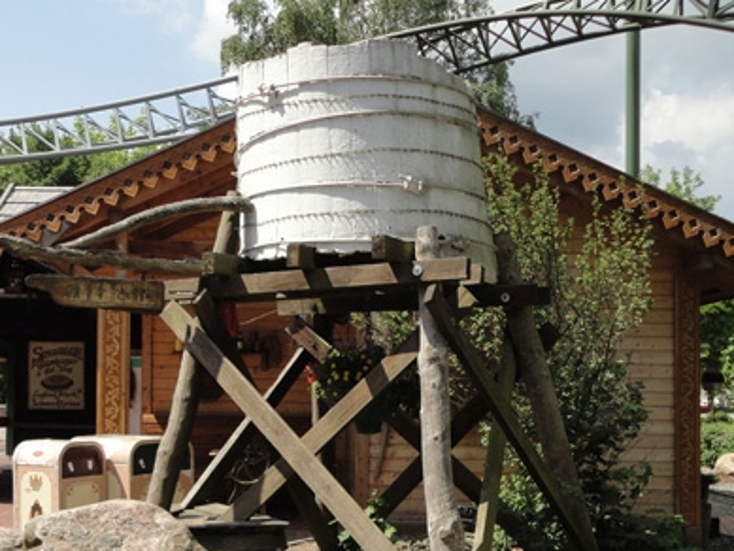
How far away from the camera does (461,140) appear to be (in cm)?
807

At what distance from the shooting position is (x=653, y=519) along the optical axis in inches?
375

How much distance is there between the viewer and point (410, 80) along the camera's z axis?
779cm

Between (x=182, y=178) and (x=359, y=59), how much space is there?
16.2 ft

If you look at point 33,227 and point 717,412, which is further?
point 717,412

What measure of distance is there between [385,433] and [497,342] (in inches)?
101

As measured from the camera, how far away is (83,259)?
25.1 feet

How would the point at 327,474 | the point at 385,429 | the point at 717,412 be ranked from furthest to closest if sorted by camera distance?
the point at 717,412
the point at 385,429
the point at 327,474

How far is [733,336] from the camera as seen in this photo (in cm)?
4518

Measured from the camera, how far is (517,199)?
10.6 m

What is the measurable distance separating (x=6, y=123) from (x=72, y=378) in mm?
20196

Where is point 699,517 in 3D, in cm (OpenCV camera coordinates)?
(377, 279, 1236)

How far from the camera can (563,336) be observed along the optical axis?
32.8 ft

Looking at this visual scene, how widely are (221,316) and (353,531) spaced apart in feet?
7.13

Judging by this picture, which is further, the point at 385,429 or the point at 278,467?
the point at 385,429

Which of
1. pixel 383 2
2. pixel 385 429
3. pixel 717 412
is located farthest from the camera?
pixel 717 412

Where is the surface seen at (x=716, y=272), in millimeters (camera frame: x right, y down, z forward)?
(3954, -15, 12544)

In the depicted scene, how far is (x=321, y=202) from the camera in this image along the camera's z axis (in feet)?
25.1

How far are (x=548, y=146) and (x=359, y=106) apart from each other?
4.63 m

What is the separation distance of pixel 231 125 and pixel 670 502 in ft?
21.8

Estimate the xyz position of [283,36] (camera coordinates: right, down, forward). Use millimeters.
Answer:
(-2523, -7130, 31494)

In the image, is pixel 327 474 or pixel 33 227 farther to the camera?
pixel 33 227

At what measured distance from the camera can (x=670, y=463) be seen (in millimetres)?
12465
